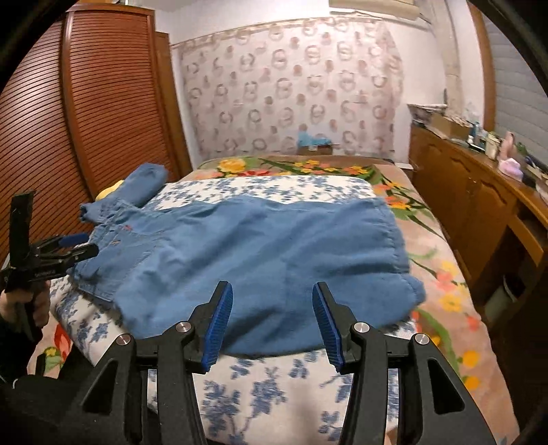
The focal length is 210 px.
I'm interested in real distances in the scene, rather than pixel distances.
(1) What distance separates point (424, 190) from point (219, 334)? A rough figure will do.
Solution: 189 centimetres
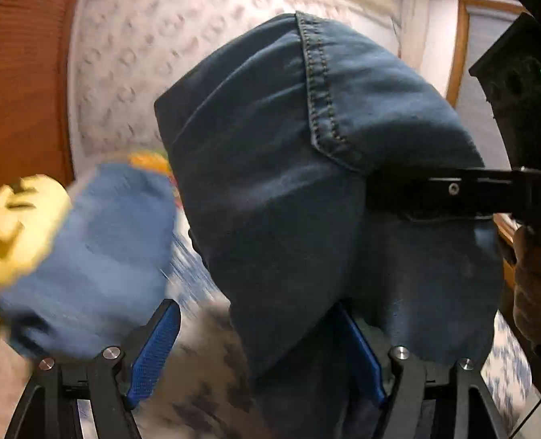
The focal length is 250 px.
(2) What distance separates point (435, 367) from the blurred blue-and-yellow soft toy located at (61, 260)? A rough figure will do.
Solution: 25 centimetres
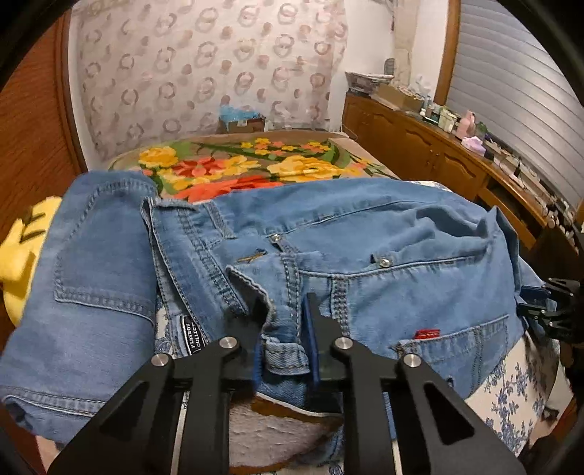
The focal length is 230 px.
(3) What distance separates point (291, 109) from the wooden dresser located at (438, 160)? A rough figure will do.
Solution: 123 centimetres
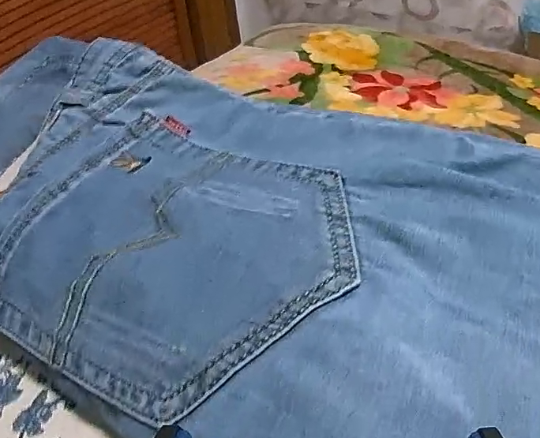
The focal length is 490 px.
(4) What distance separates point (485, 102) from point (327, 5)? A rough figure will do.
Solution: 126 centimetres
